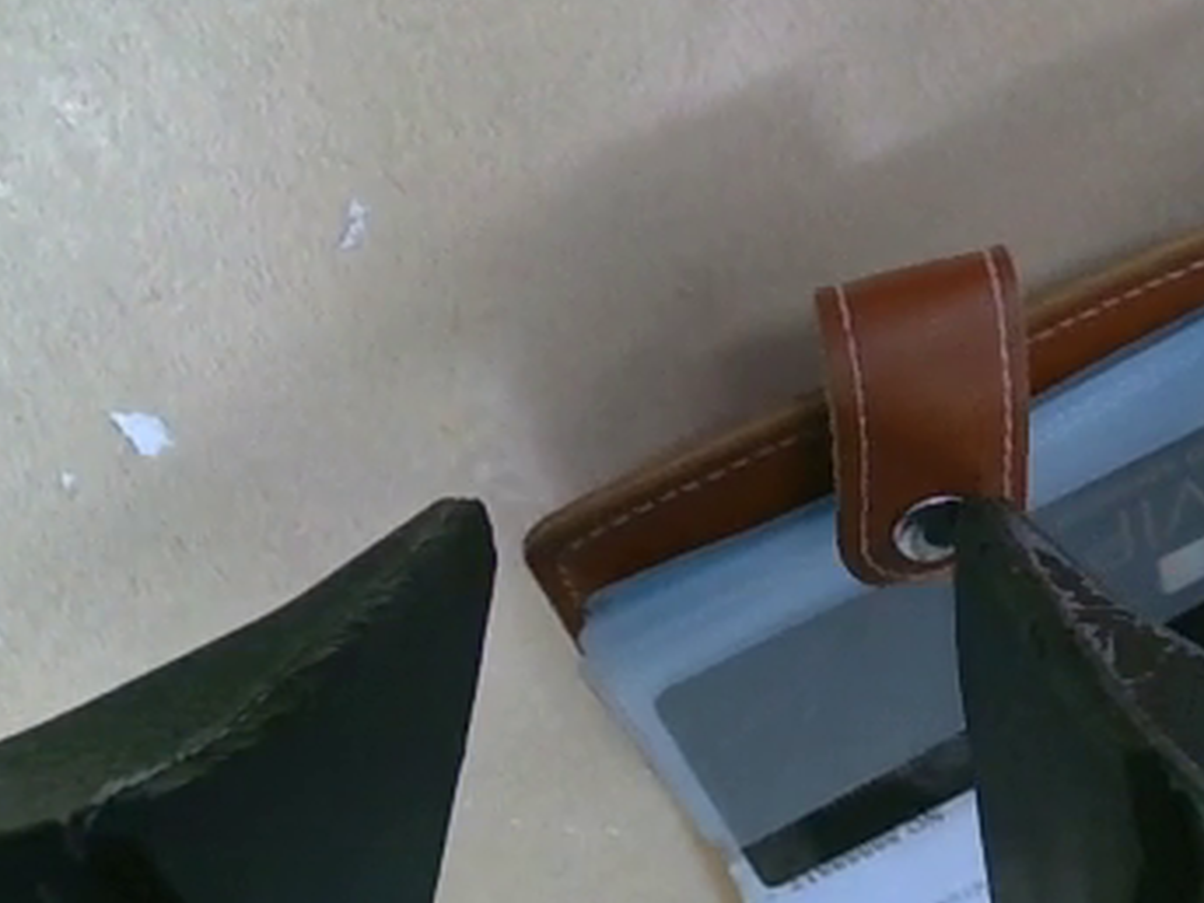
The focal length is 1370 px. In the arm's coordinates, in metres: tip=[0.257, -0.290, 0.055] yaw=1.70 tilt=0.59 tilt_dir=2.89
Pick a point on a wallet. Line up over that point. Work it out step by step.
Wallet: pixel (771, 656)
Spot straight below the gripper: (695, 477)
Error right in the image ≈ 0.009 m
Error up in the image ≈ -0.024 m
Image right, in the arm's axes = (cos(yaw), sin(yaw)) = (cos(1.70), sin(1.70)) = (-0.129, 0.992)
Image up, in the arm's axes = (-sin(yaw), cos(yaw)) = (-0.992, -0.129)
Move = error right × image right + error up × image up = 0.009 × (-0.129, 0.992) + (-0.024) × (-0.992, -0.129) = (0.023, 0.012) m
Target = tip + move = (0.257, -0.290) + (0.023, 0.012) = (0.280, -0.278) m
Distance to move = √(0.023² + 0.012²) = 0.026 m
Lined up before the move (within 0.02 m)? 0.026 ≥ 0.02, so no
